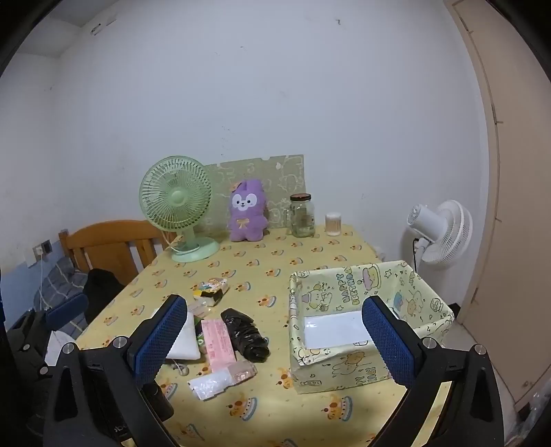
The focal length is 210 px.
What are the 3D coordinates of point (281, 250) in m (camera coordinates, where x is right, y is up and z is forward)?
(0.021, -0.041, 0.633)

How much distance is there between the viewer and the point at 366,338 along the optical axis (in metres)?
0.271

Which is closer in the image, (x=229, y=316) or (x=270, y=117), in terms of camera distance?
(x=229, y=316)

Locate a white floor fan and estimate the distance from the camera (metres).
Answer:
(437,230), 0.610 metres

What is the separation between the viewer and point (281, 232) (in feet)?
2.581

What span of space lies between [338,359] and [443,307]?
14.8 centimetres

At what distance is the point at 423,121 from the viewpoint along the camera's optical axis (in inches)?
25.14

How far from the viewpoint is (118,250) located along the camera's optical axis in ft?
2.814

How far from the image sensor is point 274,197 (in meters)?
0.792

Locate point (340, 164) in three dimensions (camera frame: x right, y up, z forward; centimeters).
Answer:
(25.0, 27.3, 73.6)

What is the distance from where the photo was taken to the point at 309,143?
2.350 feet

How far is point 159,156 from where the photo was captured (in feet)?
2.409

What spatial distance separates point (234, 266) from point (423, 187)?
0.835m

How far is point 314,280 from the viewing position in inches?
12.29

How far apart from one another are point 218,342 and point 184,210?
386mm

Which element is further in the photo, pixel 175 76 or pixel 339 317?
pixel 175 76

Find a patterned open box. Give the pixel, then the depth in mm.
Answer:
[339, 329], 298 mm

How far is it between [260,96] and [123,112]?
24.72 inches
